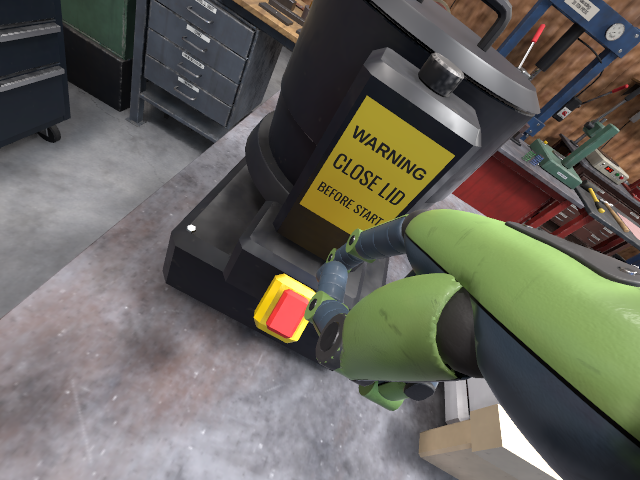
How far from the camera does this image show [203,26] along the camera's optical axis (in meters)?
1.35

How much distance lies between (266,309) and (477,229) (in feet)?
0.69

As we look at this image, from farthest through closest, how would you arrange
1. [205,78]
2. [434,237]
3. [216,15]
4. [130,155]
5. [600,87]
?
1. [600,87]
2. [130,155]
3. [205,78]
4. [216,15]
5. [434,237]

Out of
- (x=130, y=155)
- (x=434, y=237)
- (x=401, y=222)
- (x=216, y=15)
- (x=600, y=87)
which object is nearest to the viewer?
(x=434, y=237)

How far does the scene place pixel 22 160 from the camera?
1.36 meters

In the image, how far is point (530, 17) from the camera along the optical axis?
2.59 meters

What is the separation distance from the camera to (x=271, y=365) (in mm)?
447

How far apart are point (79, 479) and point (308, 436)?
244 millimetres

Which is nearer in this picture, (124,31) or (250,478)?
(250,478)

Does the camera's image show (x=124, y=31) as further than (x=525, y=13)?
No

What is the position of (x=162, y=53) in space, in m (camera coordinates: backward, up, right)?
(-1.472, 0.871, -0.736)

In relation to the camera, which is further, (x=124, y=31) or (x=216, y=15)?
(x=124, y=31)

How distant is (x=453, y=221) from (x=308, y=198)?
7.49 inches

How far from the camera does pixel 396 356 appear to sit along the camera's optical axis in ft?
0.28

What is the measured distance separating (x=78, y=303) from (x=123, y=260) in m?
0.08

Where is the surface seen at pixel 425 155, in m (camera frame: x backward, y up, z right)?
(-0.228, 0.061, 0.076)

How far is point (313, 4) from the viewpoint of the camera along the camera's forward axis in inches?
12.48

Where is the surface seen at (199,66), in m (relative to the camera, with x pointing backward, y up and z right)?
(-1.465, 0.807, -0.560)

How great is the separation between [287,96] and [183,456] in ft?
1.35

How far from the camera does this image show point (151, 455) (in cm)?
33.1

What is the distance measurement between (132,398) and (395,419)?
1.204 feet

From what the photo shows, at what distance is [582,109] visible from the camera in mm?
3243

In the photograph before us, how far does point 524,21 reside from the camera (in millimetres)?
2618
